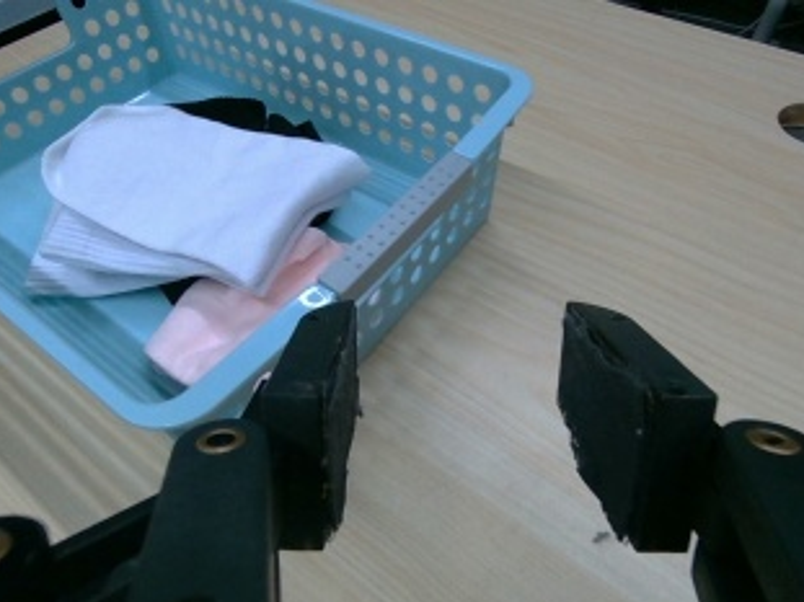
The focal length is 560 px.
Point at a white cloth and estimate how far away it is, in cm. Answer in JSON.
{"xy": [192, 195], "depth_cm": 26.6}
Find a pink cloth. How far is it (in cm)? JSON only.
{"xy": [218, 313], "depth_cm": 25.2}
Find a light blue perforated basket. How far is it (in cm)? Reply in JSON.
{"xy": [404, 96], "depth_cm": 29.2}
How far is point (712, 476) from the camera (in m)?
0.070
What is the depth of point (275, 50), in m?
0.329
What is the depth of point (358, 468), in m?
0.227
